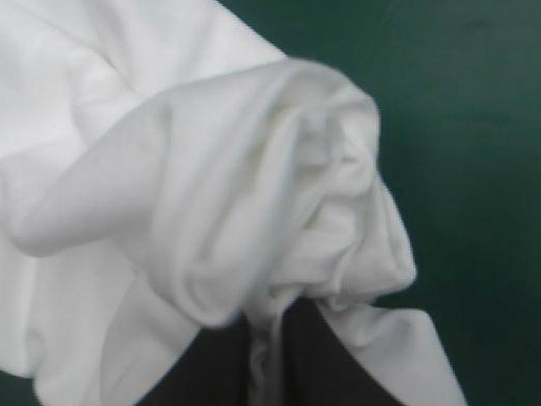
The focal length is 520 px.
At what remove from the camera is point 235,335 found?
0.095m

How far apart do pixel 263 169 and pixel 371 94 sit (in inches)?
1.62

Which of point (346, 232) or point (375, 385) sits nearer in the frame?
point (375, 385)

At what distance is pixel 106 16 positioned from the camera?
149mm

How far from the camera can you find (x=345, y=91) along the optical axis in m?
0.120

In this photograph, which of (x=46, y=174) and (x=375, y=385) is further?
(x=46, y=174)

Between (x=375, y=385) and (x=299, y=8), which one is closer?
(x=375, y=385)

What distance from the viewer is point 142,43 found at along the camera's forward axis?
0.146 meters

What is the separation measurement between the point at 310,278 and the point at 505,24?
77 millimetres

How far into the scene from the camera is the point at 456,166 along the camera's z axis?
0.433 ft

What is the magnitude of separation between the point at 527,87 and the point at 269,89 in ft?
0.201

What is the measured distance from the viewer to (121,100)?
145mm

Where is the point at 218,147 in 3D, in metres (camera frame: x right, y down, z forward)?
(-0.012, -0.013, 0.120)

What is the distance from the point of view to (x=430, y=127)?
5.25 inches

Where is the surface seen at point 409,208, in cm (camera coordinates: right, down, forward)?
(3.6, 0.1, 13.7)

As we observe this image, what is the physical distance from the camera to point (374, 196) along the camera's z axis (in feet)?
0.397

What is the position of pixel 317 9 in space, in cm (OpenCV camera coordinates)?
(1.3, -5.3, 14.2)

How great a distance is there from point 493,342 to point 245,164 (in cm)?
7.6

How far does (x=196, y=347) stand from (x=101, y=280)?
0.072 metres

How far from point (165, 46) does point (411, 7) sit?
67 millimetres

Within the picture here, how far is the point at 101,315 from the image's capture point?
0.496 ft
